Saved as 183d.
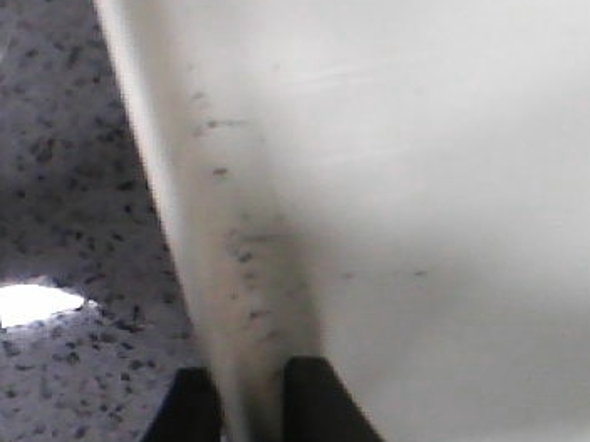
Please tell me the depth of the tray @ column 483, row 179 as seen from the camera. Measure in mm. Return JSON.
{"estimate_mm": 135}

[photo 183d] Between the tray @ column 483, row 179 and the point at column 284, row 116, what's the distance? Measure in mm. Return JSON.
{"estimate_mm": 34}

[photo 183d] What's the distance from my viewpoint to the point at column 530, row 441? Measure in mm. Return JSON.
{"estimate_mm": 129}

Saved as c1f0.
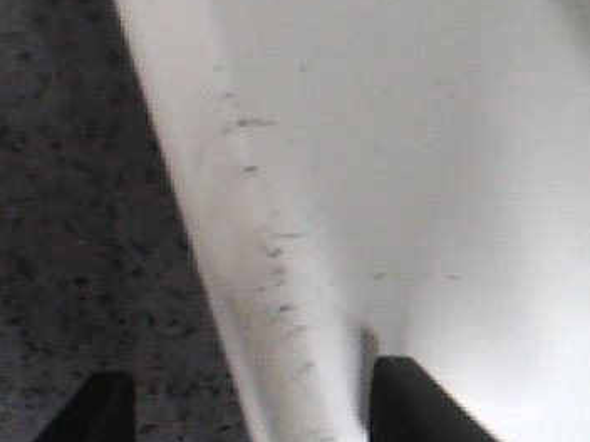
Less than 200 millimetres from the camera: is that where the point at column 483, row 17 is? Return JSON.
{"estimate": true}

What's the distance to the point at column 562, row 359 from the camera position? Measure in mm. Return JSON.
{"estimate_mm": 129}

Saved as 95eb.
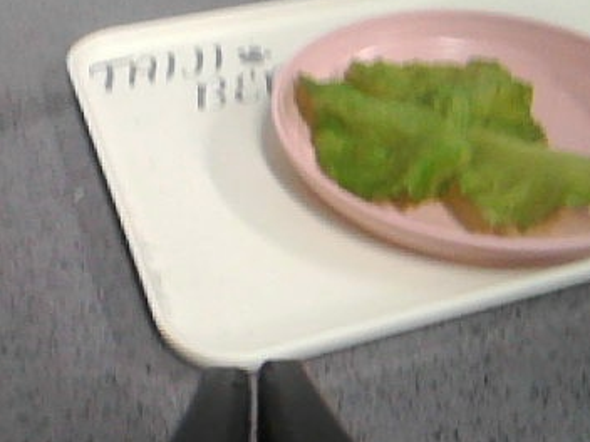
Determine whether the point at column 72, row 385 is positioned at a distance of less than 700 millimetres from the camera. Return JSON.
{"estimate": true}

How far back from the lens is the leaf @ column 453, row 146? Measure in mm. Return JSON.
{"estimate_mm": 374}

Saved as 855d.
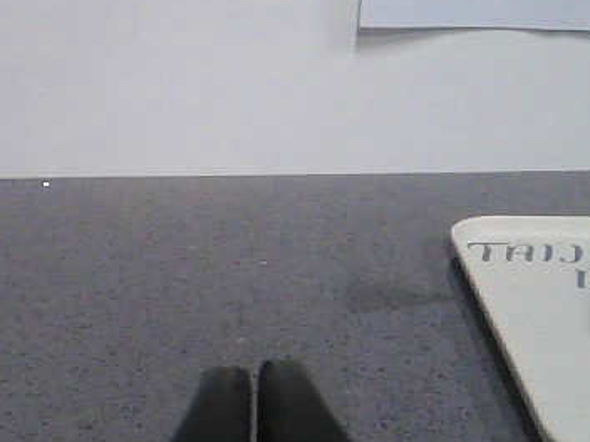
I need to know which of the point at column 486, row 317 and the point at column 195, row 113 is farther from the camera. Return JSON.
{"estimate": "point at column 195, row 113"}

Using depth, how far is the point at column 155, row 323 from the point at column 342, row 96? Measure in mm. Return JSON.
{"estimate_mm": 311}

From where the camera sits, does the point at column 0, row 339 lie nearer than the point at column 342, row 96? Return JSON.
{"estimate": true}

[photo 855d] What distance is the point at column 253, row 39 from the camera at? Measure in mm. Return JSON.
{"estimate_mm": 647}

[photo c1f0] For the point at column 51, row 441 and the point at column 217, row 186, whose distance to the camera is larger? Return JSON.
{"estimate": "point at column 217, row 186"}

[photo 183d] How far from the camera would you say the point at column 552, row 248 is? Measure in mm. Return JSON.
{"estimate_mm": 137}

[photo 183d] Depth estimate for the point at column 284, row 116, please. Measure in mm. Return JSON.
{"estimate_mm": 129}

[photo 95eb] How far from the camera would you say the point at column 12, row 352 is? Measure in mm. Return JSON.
{"estimate_mm": 306}

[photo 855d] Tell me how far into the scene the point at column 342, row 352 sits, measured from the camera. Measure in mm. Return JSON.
{"estimate_mm": 407}

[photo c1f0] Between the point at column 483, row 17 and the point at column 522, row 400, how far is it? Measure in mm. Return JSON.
{"estimate_mm": 59}

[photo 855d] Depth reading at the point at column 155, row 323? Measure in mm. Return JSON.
{"estimate_mm": 425}

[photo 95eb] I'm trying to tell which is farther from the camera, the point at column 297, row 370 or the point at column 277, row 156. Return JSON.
{"estimate": "point at column 277, row 156"}

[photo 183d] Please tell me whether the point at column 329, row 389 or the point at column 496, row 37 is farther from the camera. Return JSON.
{"estimate": "point at column 496, row 37"}

